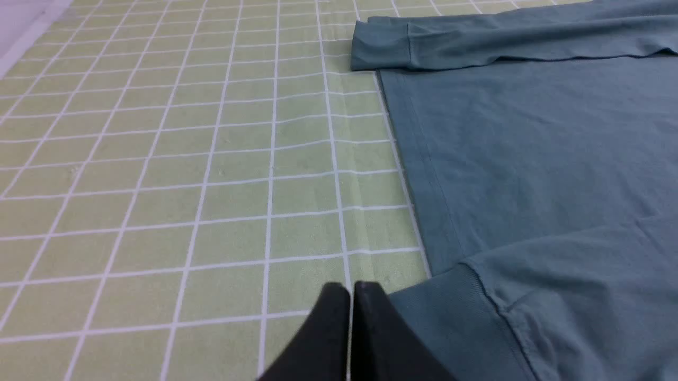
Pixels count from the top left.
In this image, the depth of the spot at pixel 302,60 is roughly 0.48 m.
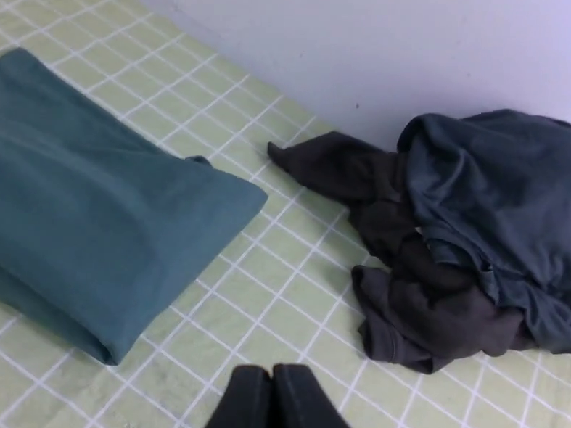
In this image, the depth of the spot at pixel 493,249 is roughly 0.59 m.
